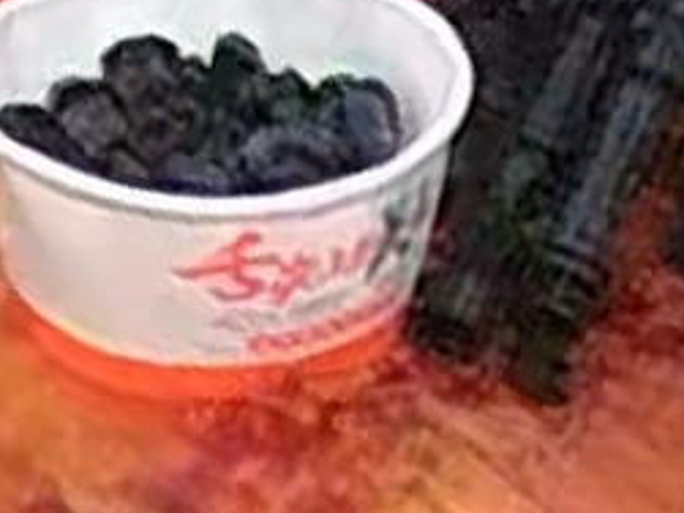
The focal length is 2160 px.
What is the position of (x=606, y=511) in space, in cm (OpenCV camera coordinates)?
(6.1, 5.9, 50.9)

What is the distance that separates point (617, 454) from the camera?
1.732 feet

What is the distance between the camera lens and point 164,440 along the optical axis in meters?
0.53

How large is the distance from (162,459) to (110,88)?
12.9cm

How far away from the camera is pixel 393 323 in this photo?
21.77 inches

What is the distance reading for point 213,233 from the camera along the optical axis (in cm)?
50.2

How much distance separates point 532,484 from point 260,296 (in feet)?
0.26

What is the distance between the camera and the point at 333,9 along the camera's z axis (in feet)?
1.94

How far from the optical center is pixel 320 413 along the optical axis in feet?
1.76

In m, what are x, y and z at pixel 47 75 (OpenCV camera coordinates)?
(-0.082, -0.050, 0.596)

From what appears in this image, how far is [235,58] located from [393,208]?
106 millimetres

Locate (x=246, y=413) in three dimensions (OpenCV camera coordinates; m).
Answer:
(-0.024, 0.038, 0.534)

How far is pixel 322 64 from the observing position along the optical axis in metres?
0.60

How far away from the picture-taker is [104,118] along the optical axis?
1.961ft

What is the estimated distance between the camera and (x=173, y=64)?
0.61m
